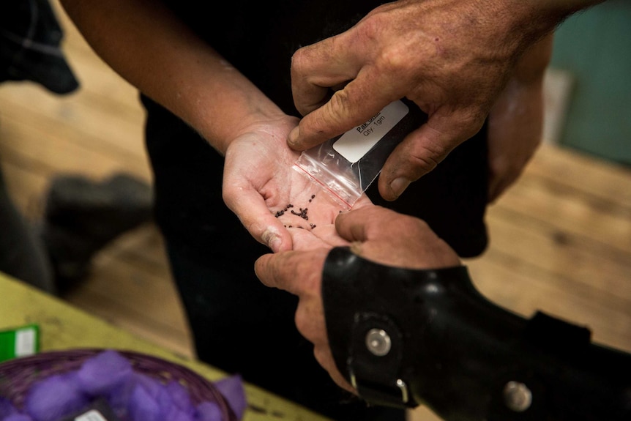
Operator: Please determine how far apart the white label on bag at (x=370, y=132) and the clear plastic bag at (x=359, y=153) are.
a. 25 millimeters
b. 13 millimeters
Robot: b
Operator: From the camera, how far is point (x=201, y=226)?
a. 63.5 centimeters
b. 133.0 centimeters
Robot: a
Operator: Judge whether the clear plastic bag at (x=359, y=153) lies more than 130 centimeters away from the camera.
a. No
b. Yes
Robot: a
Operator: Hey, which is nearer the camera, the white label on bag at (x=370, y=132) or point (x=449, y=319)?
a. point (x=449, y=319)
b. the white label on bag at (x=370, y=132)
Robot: a
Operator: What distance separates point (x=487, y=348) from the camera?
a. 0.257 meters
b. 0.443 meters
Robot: b
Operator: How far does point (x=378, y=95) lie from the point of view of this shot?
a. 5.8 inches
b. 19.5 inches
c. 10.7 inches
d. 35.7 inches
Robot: b
